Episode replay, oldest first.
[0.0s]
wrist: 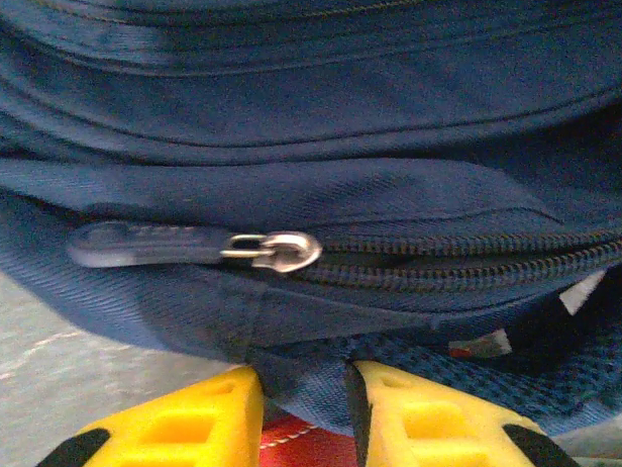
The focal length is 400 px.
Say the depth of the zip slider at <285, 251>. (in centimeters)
Its depth is about 8.9 cm.
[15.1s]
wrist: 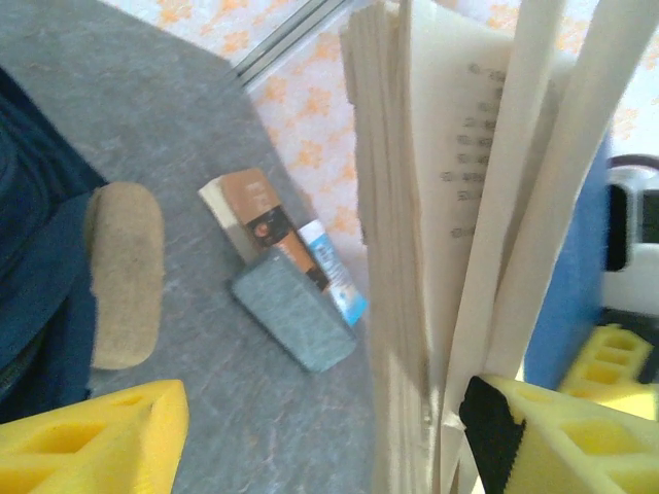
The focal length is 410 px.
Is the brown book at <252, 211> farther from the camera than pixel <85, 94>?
yes
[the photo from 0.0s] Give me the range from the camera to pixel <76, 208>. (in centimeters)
Its depth is about 9.0 cm.
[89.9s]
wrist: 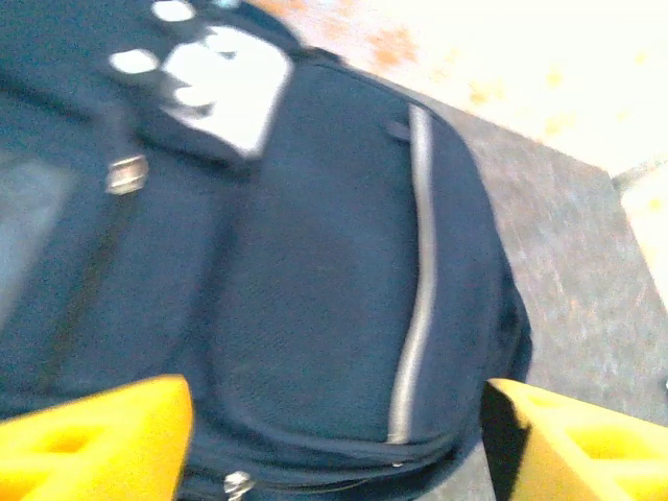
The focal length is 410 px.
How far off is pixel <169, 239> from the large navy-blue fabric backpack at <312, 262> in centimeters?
Close to 7.3 cm.
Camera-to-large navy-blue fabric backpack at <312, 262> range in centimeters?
Roughly 21.1 cm.
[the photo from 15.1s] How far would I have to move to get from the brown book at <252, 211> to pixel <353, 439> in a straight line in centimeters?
Approximately 32.1 cm.
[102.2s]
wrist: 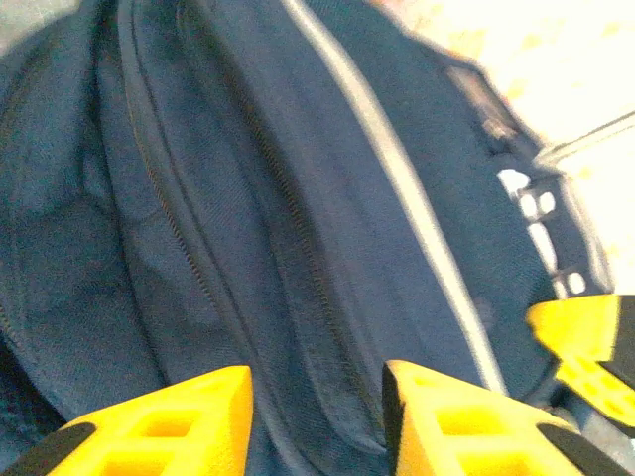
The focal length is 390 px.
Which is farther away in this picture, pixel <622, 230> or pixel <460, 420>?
I'd go with pixel <622, 230>.
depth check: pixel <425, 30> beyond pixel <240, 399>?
yes
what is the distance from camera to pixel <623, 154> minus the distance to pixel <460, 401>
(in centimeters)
Around 56.5 cm, I think.
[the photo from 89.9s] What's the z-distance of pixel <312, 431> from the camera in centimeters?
That's 19.3 cm.
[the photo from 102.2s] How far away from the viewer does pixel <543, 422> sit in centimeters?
I'd estimate 6.2 cm.
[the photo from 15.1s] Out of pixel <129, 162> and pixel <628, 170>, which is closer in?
Pixel <628, 170>, I think.
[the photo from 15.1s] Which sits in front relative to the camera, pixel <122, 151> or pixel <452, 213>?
Pixel <452, 213> is the nearer one.
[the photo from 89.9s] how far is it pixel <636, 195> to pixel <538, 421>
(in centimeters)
I'd say 78.9 cm.
